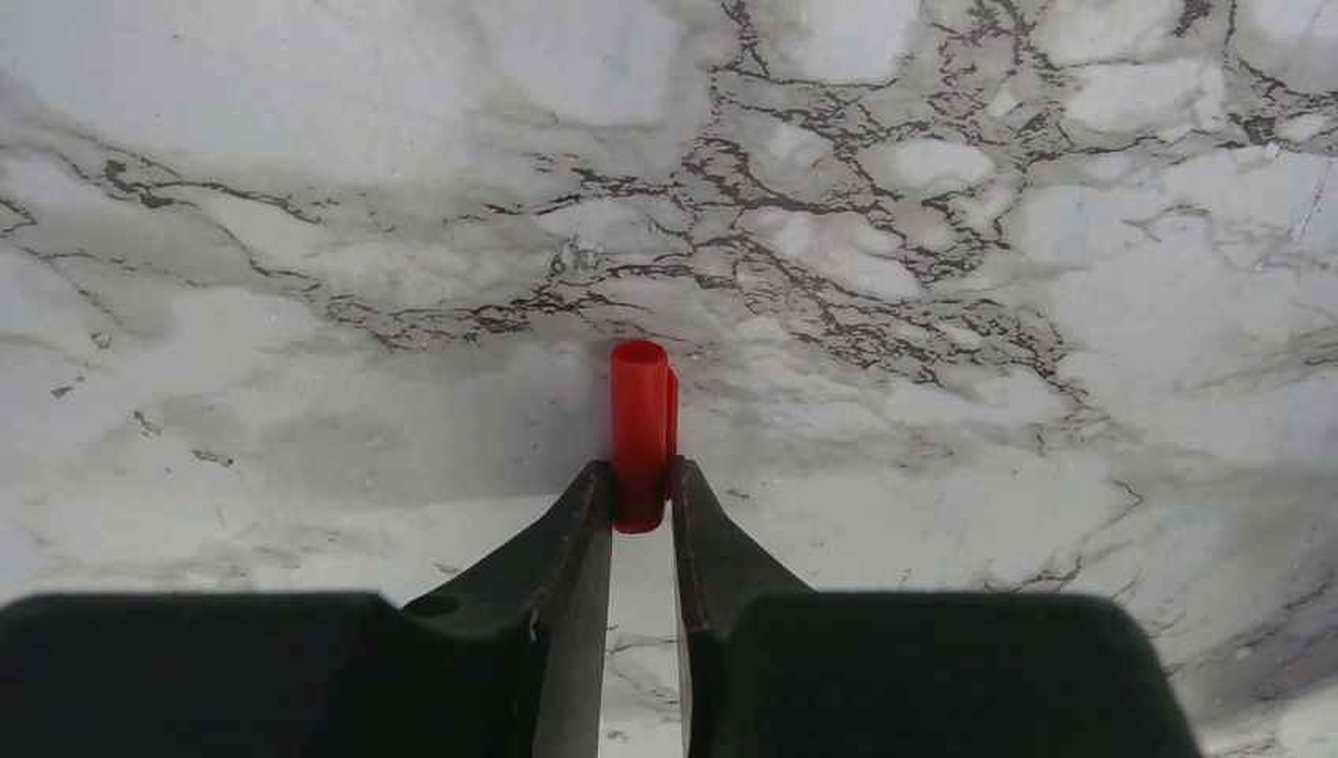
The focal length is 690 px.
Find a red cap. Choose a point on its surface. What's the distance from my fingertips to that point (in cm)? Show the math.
Where the fingertips would meet: at (641, 474), depth ≈ 14.9 cm
Red cap: at (642, 375), depth ≈ 13.0 cm
Forward = object depth − fingertip depth = 13.0 − 14.9 = -1.9 cm
Right of the fingertips ≈ 0.1 cm
Down from the fingertips ≈ -2.1 cm
Distance = √(forward² + right² + down²) = √((-1.9)² + 0.1² + (-2.1)²) = 2.8 cm
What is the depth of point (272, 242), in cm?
11.5
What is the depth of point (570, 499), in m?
0.115
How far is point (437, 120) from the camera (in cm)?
11.0
